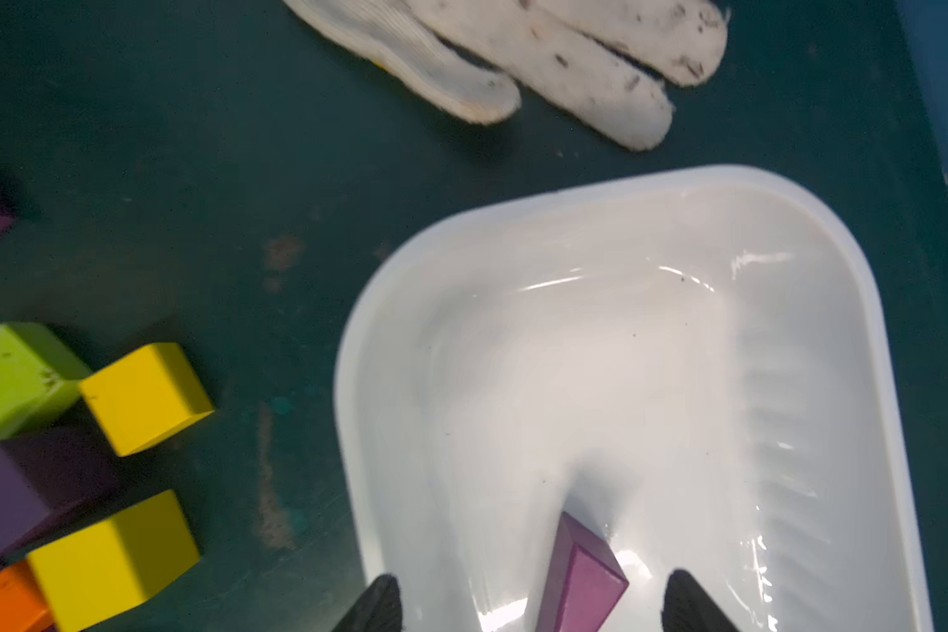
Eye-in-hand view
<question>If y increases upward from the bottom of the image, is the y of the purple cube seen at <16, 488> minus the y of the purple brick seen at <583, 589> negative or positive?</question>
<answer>positive</answer>
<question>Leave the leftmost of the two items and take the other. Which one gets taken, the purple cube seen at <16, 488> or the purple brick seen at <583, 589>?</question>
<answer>the purple brick</answer>
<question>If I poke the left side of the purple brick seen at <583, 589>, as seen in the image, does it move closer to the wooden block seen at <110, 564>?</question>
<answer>no</answer>
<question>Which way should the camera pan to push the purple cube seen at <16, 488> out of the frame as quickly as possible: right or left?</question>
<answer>right</answer>
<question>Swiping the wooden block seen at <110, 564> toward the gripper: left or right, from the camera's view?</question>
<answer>right</answer>
